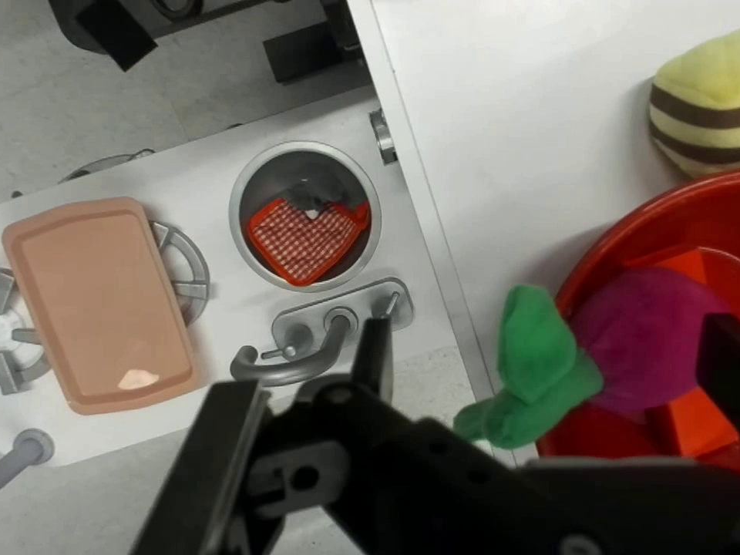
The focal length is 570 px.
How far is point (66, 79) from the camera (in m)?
0.975
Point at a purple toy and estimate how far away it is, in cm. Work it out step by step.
Pixel: (637, 322)
Edge pixels: (607, 408), (670, 270)
Apparent span = √((670 − 607)² + (408 − 270)²) = 152 px
Physical span ≈ 5.6 cm
Depth = focal length × physical span ÷ apparent span = 570 × 5.6 ÷ 152 = 21.0 cm
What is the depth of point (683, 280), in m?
0.206
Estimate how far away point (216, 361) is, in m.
0.635
